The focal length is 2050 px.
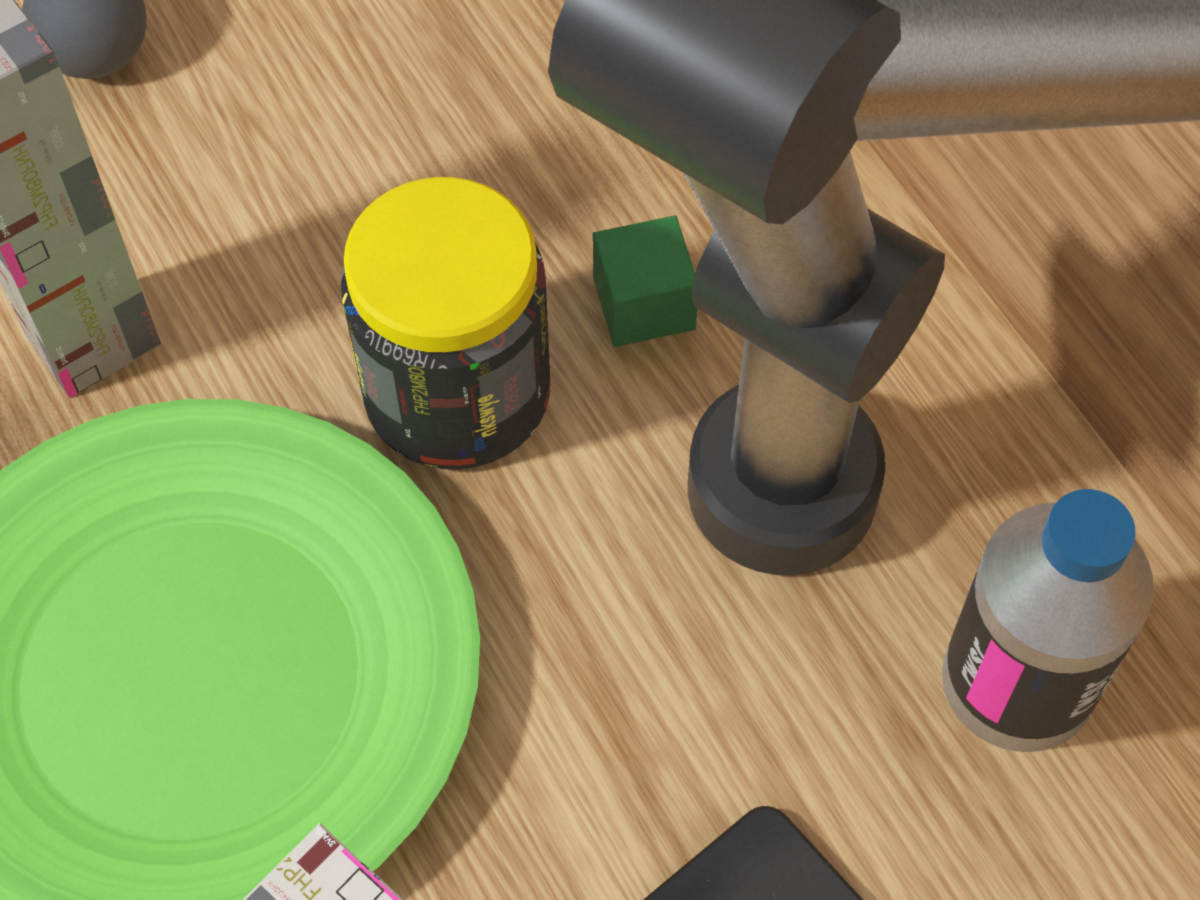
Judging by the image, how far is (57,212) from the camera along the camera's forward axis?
2.612 feet

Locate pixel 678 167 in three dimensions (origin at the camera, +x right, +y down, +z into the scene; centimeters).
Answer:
(2.0, -7.2, 52.1)

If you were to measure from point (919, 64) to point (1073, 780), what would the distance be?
0.379 meters

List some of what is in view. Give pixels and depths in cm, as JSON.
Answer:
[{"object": "jar", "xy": [448, 322], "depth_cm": 78.3}, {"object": "bottle", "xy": [1047, 621], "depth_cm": 72.7}]

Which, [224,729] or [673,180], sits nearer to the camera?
[224,729]

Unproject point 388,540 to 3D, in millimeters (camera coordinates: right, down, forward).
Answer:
(-88, 37, 847)

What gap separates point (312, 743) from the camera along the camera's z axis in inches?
32.11

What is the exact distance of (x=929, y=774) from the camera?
2.669 ft

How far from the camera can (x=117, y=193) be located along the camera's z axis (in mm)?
947

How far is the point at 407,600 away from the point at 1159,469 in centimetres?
31.6

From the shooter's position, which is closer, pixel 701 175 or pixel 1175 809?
pixel 701 175

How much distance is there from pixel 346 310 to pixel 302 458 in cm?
8.4

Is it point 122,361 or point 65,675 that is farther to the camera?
point 122,361

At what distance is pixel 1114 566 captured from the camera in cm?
70.6

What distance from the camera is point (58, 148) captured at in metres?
0.769

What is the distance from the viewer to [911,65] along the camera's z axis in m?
0.529

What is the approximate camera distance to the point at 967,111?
1.806ft

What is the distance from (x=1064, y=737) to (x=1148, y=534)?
0.344 feet
